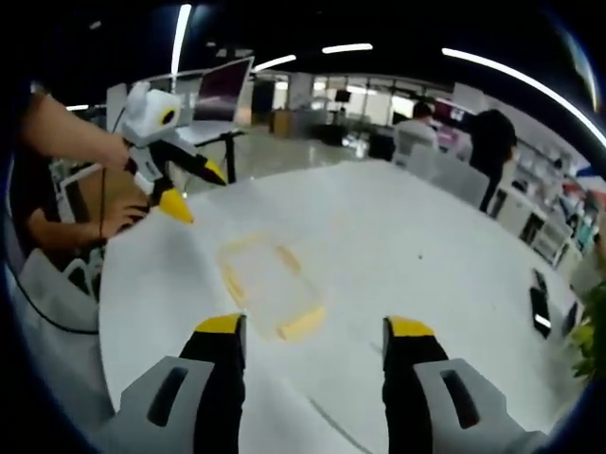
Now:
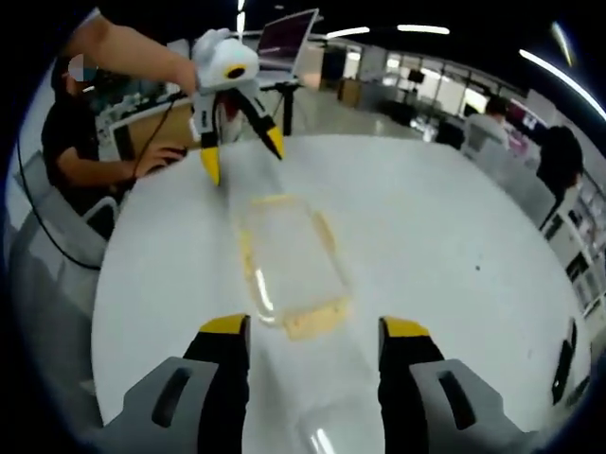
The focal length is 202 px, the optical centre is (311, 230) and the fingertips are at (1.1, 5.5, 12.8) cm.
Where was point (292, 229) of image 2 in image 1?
[261, 262]
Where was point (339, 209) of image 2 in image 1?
[297, 237]
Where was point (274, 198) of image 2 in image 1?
[239, 239]
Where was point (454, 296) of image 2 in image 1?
[410, 285]
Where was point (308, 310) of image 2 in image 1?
[291, 321]
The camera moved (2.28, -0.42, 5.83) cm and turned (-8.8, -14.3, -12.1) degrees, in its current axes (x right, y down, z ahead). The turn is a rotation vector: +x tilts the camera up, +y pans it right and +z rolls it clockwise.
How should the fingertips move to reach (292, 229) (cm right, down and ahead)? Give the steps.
Match in image 1: (261, 262)
Lens distortion: too large to triangulate
Depth by eye: about 26.8 cm
Right of the camera = (x - centre x) * depth / focal length = (292 - 311) * 26.8 / 202 = -2.5 cm
Down from the camera = (y - centre y) * depth / focal length = (229 - 230) * 26.8 / 202 = -0.1 cm
From the fingertips = (right, down, depth) - fingertips = (-2.5, -0.1, 26.8) - (1.1, 5.5, 12.8) = (-3.6, -5.6, 14.0) cm
If I closed now, would that point be between the fingertips? no
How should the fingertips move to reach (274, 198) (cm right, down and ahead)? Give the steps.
Match in image 1: (239, 239)
Lens distortion: too large to triangulate
Depth by eye: about 31.3 cm
Right of the camera: about -5.9 cm
Down from the camera: about -5.1 cm
From the fingertips = (right, down, depth) - fingertips = (-5.9, -5.1, 31.3) - (1.1, 5.5, 12.8) = (-7.0, -10.6, 18.5) cm
If I closed now, would that point be between the fingertips? no
